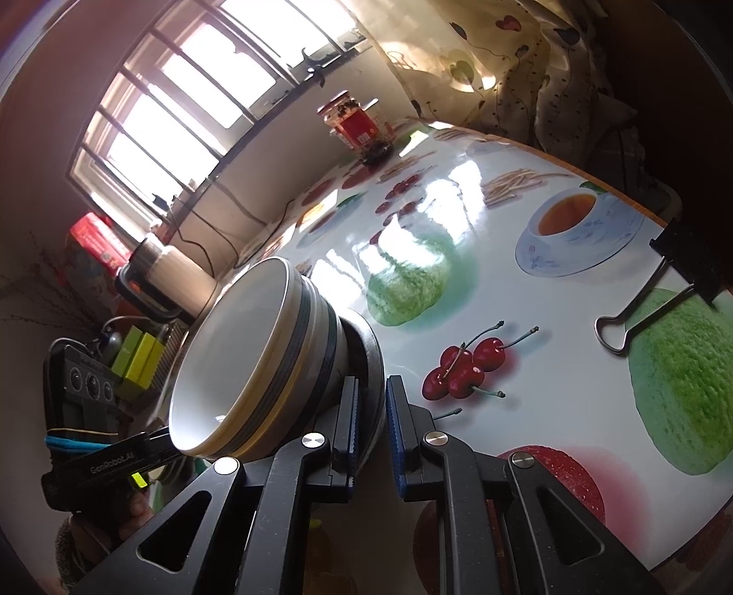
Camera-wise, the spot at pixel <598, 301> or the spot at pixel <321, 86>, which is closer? the spot at pixel <598, 301>
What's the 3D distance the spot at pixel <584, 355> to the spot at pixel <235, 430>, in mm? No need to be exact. about 148 mm
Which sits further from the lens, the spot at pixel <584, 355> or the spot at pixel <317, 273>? the spot at pixel <317, 273>
